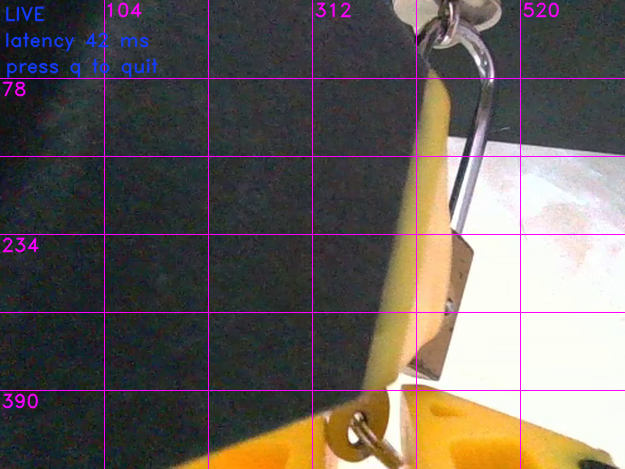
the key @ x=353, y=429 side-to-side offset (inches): left 0.1
